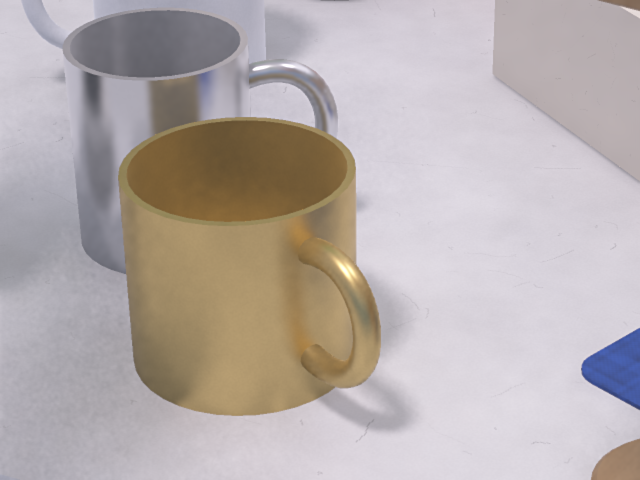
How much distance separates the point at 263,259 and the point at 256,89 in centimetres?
29.0

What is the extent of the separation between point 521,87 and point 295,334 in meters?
0.286

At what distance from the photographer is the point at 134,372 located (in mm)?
646

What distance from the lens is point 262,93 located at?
2.828 feet

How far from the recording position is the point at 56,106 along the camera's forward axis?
853 mm

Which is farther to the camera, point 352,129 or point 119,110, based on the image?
point 352,129

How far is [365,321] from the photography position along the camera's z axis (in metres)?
0.576

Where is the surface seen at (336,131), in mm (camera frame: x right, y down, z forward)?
(7, -46, 719)

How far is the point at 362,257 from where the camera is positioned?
718 mm

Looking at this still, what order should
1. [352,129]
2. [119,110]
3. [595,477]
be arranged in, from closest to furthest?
[595,477] → [119,110] → [352,129]

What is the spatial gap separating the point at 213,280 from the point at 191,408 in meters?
0.058

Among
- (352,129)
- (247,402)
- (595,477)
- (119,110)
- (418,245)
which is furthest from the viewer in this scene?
(352,129)

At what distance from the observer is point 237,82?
26.98 inches

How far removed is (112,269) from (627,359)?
21.6 cm

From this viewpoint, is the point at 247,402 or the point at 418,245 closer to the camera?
the point at 247,402

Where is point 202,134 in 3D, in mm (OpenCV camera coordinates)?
(-45, -40, 652)

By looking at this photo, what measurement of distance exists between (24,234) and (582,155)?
0.259 m

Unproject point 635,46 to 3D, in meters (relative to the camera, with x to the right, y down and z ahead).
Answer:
(0.138, -0.085, 0.748)

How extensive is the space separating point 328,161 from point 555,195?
158 mm

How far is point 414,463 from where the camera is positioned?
0.594 m

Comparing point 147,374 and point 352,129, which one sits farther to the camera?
point 352,129

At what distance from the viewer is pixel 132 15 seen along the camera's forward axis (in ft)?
2.374

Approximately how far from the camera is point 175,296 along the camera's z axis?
0.602 m
